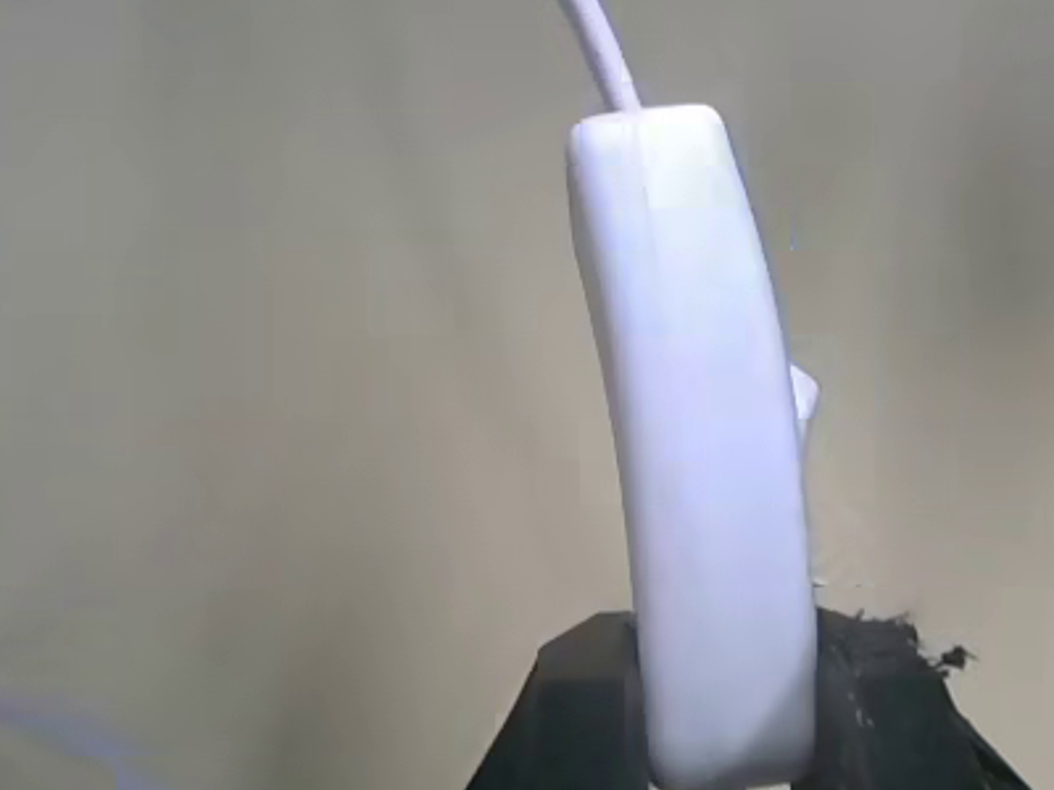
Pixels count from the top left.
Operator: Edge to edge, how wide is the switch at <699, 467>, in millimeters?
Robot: It's about 14 mm across.
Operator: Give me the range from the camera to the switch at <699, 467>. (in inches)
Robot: Roughly 3.2 in.
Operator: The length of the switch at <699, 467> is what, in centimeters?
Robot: I'd guess 5.5 cm.
